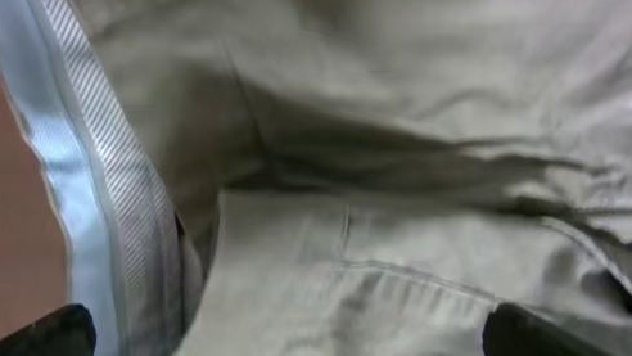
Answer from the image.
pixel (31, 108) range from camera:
12.5 centimetres
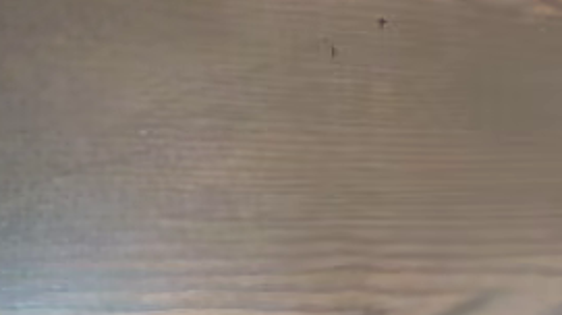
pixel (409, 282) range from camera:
39.6 centimetres
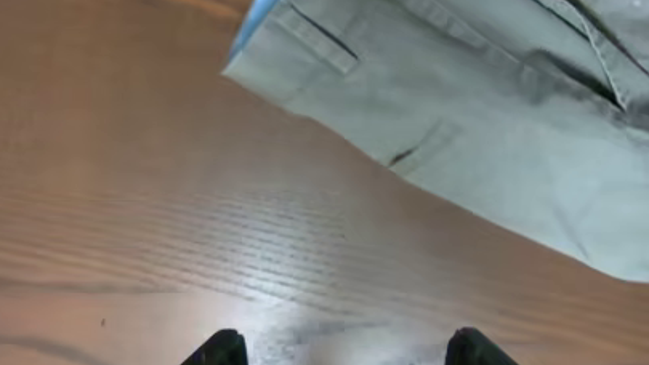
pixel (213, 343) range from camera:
8.5 centimetres
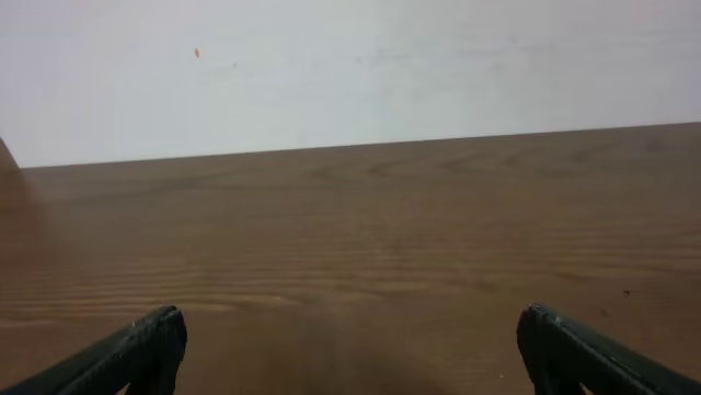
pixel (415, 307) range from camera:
31.0 centimetres
